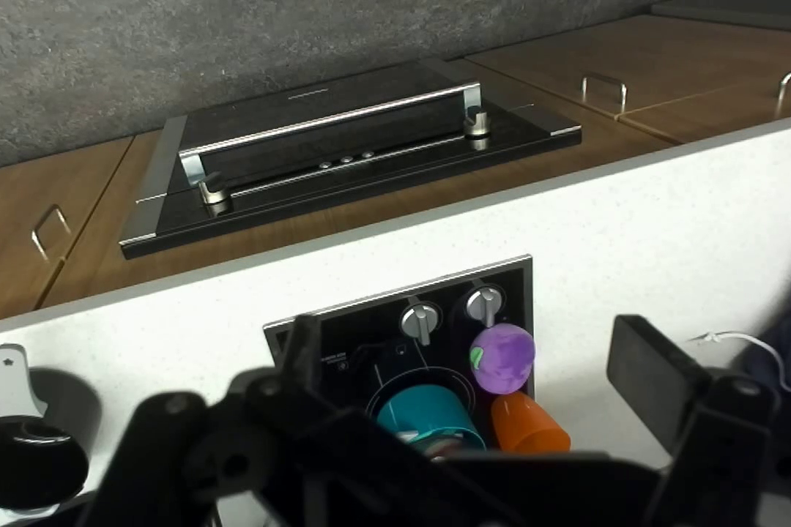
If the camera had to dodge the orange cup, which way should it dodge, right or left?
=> left
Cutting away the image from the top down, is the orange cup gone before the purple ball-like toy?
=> no
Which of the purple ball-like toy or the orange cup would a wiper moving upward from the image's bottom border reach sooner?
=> the orange cup
